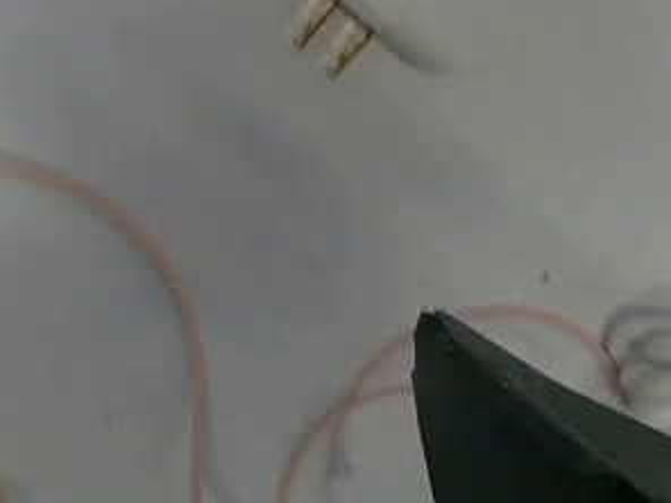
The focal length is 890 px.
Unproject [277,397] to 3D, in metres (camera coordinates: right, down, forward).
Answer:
(-0.018, 0.045, 0.279)

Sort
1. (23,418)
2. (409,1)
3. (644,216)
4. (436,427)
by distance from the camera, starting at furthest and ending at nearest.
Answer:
(644,216) → (23,418) → (409,1) → (436,427)

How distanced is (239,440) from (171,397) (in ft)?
0.091

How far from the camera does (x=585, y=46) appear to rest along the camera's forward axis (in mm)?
266

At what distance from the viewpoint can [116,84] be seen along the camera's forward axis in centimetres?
22.7

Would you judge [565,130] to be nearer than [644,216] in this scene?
Yes

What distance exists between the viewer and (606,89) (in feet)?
0.895

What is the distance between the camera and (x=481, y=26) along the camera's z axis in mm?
238

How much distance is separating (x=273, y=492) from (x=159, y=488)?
0.123ft

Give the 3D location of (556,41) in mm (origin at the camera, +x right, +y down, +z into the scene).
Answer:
(63, -60, 262)

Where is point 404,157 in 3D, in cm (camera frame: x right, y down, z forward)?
(1.9, -2.7, 26.1)

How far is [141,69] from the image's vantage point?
0.228 metres

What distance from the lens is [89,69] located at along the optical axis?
0.224 metres

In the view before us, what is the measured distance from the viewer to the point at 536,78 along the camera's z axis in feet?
0.868

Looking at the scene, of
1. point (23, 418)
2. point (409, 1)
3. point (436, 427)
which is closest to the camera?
point (436, 427)

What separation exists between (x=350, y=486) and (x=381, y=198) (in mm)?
100

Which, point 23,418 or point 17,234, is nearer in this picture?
point 17,234

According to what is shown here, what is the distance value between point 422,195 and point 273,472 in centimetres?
10.1

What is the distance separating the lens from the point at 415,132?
0.259 metres

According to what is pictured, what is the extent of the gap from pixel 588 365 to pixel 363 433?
79 mm

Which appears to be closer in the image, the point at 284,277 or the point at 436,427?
the point at 436,427

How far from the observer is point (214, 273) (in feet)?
0.839

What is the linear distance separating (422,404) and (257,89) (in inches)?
4.72
